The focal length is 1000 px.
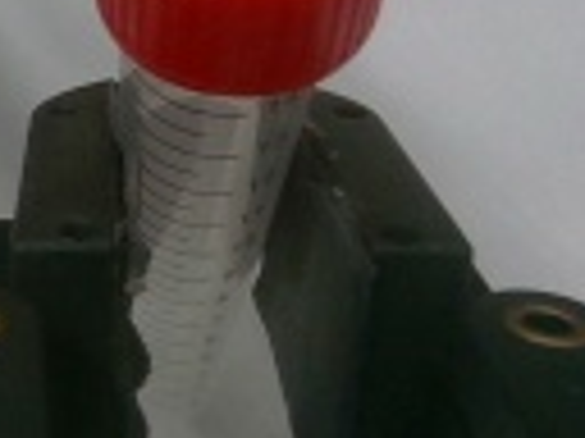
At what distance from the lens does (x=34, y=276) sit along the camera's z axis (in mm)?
73

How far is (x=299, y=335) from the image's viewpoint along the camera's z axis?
0.306ft

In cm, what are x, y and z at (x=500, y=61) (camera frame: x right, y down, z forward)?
(5.0, -3.9, 25.7)

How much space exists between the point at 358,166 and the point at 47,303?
0.103 feet

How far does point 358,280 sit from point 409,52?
7.21 inches

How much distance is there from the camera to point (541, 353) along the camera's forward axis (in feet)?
0.24

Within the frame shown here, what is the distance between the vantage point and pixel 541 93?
0.832ft

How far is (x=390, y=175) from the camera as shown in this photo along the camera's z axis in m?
0.09

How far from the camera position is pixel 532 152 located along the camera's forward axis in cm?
24.5

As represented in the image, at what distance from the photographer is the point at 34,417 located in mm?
61

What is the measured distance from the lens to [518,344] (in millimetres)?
74

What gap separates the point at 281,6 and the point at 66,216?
0.03 meters

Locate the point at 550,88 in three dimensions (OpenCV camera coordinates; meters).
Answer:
(0.061, -0.032, 0.254)

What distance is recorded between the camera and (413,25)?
26.0cm

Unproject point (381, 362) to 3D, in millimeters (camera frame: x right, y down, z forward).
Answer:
(6, 11, 81)
